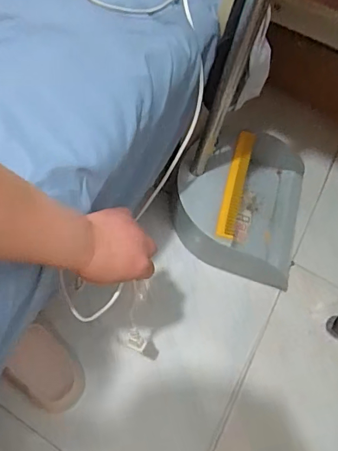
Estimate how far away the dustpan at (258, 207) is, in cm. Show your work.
Opposite edges: (260, 132), (260, 283)
Real span: about 29.4 cm
Apparent span = 283 - 132 = 151 px
Focal length: about 430 px
Depth = focal length * real span / apparent span = 430 * 29.4 / 151 = 83.7 cm
